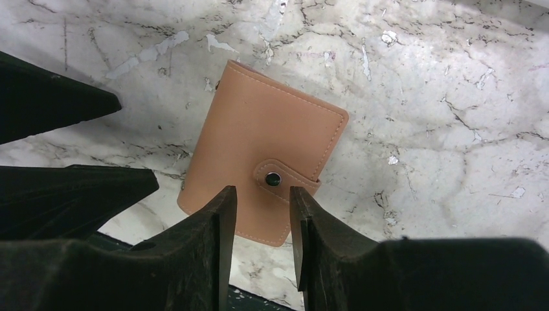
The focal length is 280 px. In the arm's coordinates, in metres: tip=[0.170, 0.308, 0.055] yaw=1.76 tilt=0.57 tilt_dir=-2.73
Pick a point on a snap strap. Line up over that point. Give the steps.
Snap strap: pixel (276, 177)
Spot straight below the gripper: (271, 172)
Offset right in the image: about 0.003 m
Offset up in the image: about -0.004 m
Image right, in the arm's axes = (cos(yaw), sin(yaw)) = (cos(1.76), sin(1.76)) = (-0.188, 0.982)
Image up, in the arm's axes = (-sin(yaw), cos(yaw)) = (-0.982, -0.188)
Move = offset right * image right + offset up * image up = 0.003 * (-0.188, 0.982) + (-0.004) * (-0.982, -0.188) = (0.003, 0.004) m
New position = tip + move = (0.170, 0.308) + (0.003, 0.004) = (0.173, 0.312) m
Length of the move = sqrt(0.003^2 + 0.004^2) = 0.005 m
Already lined up (within 0.02 m)? 0.005 < 0.02, so yes
